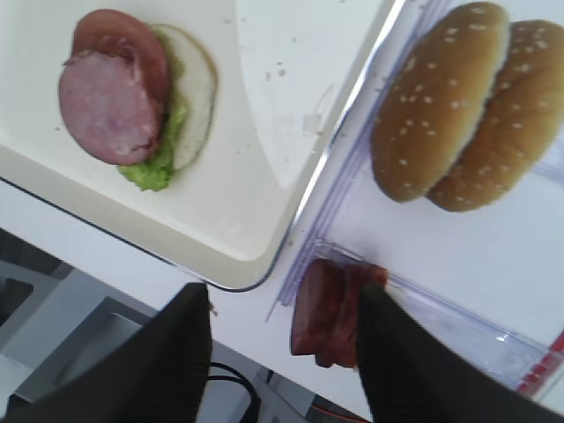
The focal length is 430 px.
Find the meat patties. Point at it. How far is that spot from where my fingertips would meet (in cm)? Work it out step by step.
Where the fingertips would meet: at (283, 317), depth ≈ 11.9 cm
Meat patties: at (330, 310), depth ≈ 23.5 cm
Ahead = object depth − fingertip depth = 23.5 − 11.9 = 11.6 cm
Right of the fingertips ≈ 2.6 cm
Down from the fingertips ≈ 2.8 cm
Total distance = √(ahead² + right² + down²) = √(11.6² + 2.6² + 2.8²) = 12.2 cm
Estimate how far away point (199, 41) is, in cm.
25.9
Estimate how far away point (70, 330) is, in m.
0.478
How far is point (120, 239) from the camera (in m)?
0.287
